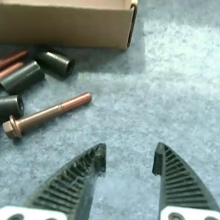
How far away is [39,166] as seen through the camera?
17.2cm

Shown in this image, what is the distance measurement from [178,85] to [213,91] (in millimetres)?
36

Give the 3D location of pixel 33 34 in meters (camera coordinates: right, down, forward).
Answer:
(-0.069, -0.068, 0.191)

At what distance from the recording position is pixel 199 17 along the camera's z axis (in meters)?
0.23

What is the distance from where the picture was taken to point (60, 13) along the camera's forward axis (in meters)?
0.17

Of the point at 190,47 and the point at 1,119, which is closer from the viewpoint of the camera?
the point at 1,119

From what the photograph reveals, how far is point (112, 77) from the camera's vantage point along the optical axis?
0.20m

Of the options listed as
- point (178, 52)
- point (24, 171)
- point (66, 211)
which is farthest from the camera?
point (178, 52)

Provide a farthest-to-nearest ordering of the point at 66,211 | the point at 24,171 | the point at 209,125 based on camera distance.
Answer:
the point at 209,125
the point at 24,171
the point at 66,211

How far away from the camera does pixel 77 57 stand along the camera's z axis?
0.21m

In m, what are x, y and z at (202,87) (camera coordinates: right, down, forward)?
(0.093, -0.023, 0.204)

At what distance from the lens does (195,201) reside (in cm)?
8.1

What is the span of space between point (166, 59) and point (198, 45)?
0.04 meters

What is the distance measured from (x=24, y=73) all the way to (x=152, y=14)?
0.15 metres

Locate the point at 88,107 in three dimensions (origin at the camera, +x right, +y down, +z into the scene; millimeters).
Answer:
(-20, -2, 191)

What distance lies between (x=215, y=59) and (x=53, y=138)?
0.598 ft

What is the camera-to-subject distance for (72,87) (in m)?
0.20

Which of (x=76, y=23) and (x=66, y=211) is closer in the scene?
(x=66, y=211)

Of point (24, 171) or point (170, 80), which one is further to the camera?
point (170, 80)

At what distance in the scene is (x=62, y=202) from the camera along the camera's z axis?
0.268 ft

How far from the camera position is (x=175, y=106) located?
0.20m

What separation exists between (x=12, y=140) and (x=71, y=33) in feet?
0.35

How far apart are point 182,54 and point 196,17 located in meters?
0.06
